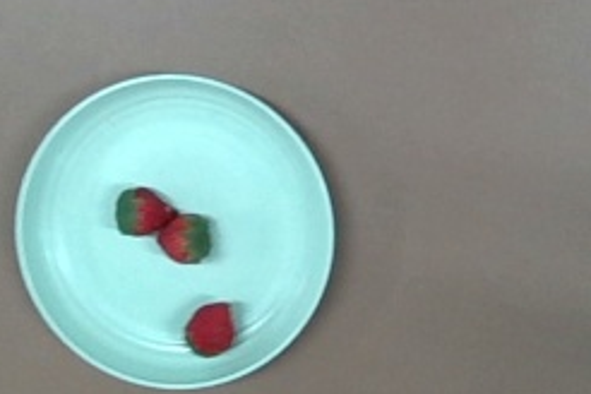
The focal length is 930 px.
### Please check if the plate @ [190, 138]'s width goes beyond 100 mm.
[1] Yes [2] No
1

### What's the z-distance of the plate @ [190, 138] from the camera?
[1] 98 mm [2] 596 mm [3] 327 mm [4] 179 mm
2

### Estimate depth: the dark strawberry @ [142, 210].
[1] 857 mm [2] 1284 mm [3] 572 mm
3

